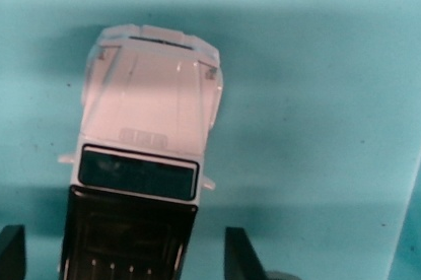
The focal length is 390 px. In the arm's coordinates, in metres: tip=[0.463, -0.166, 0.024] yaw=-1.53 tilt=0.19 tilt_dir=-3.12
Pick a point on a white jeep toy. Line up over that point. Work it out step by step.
White jeep toy: at (146, 157)
Where the gripper would land: (127, 241)
Gap right in the picture ≈ 0.009 m
Gap up in the picture ≈ 0.049 m
Picture right, in the arm's axes = (cos(yaw), sin(yaw)) = (cos(-1.53), sin(-1.53)) = (0.041, -0.999)
Picture up, in the arm's axes = (-sin(yaw), cos(yaw)) = (0.999, 0.041)
Move = gap right × picture right + gap up × picture up = 0.009 × (0.041, -0.999) + 0.049 × (0.999, 0.041) = (0.049, -0.007) m
New position = tip + move = (0.463, -0.166) + (0.049, -0.007) = (0.512, -0.173) m
Length of the move = √(0.049² + (-0.007)²) = 0.049 m
Lined up already (within 0.02 m)? 0.049 ≥ 0.02, so no
